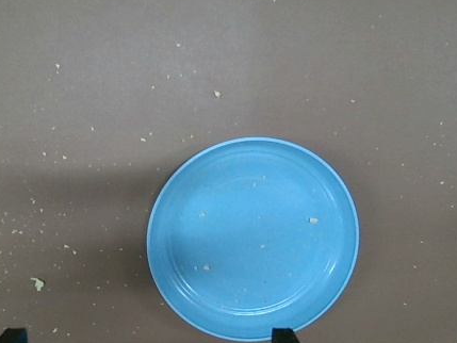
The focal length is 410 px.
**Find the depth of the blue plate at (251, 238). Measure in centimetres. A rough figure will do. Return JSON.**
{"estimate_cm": 40}

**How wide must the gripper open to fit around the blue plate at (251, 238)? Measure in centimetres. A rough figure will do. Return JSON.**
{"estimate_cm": 20}

